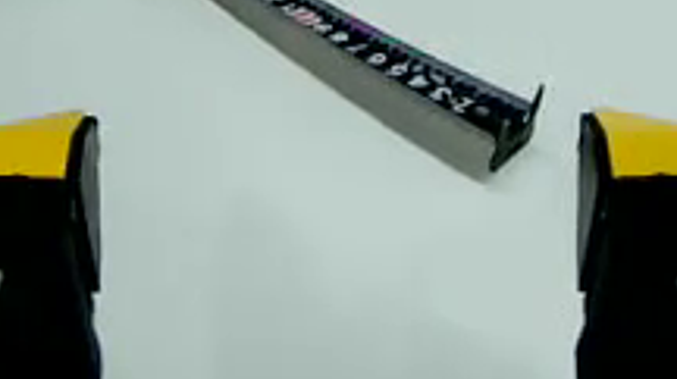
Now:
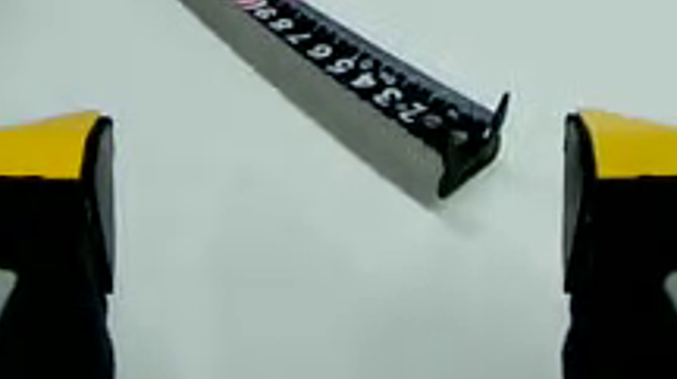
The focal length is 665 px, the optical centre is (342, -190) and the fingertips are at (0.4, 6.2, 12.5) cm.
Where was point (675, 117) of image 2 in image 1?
out of view
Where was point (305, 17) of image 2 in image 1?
[359, 30]
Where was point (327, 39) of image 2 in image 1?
[381, 48]
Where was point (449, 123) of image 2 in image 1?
[495, 112]
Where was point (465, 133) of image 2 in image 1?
[508, 119]
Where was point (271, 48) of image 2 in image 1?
[331, 58]
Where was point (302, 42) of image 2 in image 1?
[360, 51]
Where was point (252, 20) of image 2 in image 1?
[312, 34]
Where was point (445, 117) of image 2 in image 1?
[491, 108]
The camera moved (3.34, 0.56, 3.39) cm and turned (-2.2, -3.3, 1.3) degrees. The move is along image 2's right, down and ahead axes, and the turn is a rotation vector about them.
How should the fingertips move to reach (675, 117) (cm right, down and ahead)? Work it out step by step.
Same point in image 1: out of view, so can't triangulate
Depth by eye ≈ 15.6 cm
Right of the camera ≈ 9.4 cm
Down from the camera ≈ 8.7 cm
Offset = (right, down, depth) - fingertips = (9.4, 8.7, 15.6) - (0.4, 6.2, 12.5) = (9.0, 2.5, 3.1) cm
Between the fingers? no
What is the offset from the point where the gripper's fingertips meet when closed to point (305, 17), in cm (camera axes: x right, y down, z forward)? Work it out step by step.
Same point in image 1: (359, 30)
Lens distortion: small
Without the rotation = (359, 30) rotated by (2.2, 3.3, -1.3) degrees = (402, 2)
Parallax in x = 402 - 305 = 97 px
Pixels from centre = 402 - 342 = 60 px
Depth = (focal length * move right - pixels from centre * move ahead) / parallax = (665 * 3.34 - 60 * 3.39) / 97 = (2221.1 - 203.4) / 97 = 2017.7 / 97 = 20.8 cm
Right of the camera ≈ -1.2 cm
Down from the camera ≈ 6.7 cm
Offset = (right, down, depth) - fingertips = (-1.2, 6.7, 20.8) - (0.4, 6.2, 12.5) = (-1.6, 0.5, 8.3) cm
Between the fingers? no
